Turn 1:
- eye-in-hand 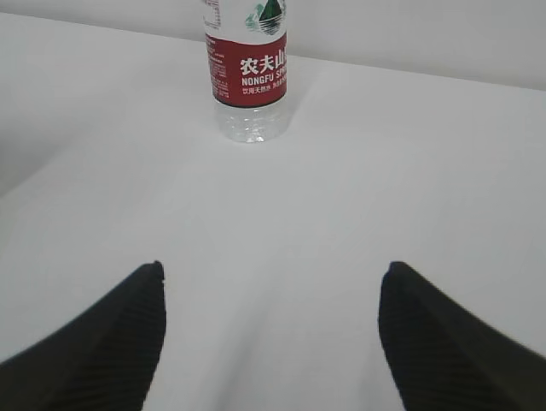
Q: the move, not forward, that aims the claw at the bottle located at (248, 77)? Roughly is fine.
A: left: 12 mm and up: 20 mm
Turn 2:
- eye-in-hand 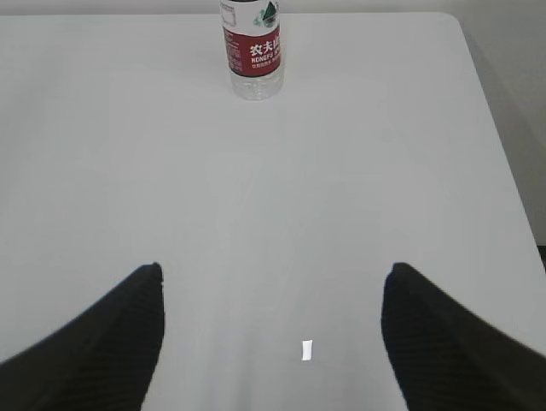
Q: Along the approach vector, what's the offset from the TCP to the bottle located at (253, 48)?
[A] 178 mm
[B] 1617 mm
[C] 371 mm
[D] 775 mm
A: [C]
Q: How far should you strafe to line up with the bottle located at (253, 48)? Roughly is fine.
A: left: 12 mm
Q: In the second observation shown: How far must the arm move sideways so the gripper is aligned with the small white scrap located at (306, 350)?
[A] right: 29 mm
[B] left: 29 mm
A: [A]
